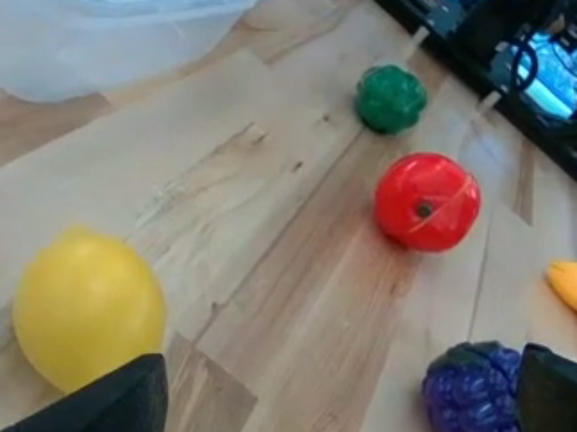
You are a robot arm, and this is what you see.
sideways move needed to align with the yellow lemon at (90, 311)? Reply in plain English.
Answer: In the left-right direction, the yellow lemon at (90, 311) is displaced from the claw by 6.3cm to the left.
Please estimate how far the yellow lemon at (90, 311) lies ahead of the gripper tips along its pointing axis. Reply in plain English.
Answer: The gripper's remaining advance to be level with the yellow lemon at (90, 311) is 4.8cm.
